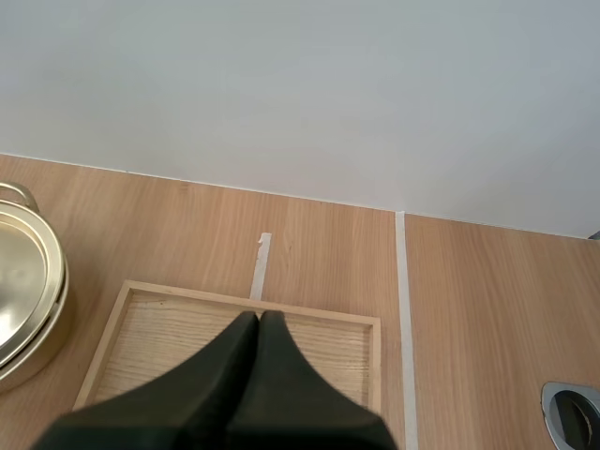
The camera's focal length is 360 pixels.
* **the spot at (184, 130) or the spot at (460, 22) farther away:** spot at (184, 130)
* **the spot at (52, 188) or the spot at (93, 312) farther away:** spot at (52, 188)
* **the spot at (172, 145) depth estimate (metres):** 0.410
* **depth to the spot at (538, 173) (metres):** 0.388
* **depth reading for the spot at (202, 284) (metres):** 0.394
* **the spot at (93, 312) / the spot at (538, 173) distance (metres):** 0.490
